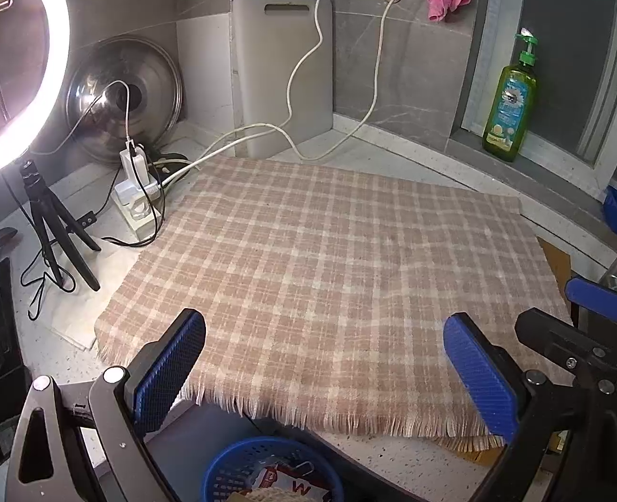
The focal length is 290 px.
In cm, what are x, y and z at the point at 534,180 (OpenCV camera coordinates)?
(47.4, -14.0, 47.4)

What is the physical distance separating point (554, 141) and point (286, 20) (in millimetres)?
659

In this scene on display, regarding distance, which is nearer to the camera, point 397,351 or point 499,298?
point 397,351

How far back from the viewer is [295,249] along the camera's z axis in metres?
0.425

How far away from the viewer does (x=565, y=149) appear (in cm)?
46.1

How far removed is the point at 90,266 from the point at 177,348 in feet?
1.396

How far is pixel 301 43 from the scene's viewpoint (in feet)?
1.693

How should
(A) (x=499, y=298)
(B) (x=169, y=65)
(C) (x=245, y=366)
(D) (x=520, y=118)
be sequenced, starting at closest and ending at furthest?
(C) (x=245, y=366), (A) (x=499, y=298), (D) (x=520, y=118), (B) (x=169, y=65)

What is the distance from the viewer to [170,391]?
3.25 inches

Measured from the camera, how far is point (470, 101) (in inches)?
22.18

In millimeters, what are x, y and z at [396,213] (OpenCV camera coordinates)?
(151, -64, 491)

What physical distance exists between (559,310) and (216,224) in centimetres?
55.9

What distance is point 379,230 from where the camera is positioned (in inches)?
17.94

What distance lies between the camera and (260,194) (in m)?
0.513

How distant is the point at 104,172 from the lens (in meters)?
0.571

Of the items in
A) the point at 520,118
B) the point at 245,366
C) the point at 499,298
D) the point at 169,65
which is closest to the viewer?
the point at 245,366

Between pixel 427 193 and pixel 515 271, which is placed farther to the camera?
pixel 427 193

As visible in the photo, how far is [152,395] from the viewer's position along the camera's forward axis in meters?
0.071

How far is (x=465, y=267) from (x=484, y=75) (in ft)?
1.553

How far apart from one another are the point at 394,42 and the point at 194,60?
448mm

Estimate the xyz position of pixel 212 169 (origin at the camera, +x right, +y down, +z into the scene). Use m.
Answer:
(-0.195, -0.163, 0.560)

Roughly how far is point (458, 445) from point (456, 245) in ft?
0.983

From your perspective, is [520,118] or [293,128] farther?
[293,128]
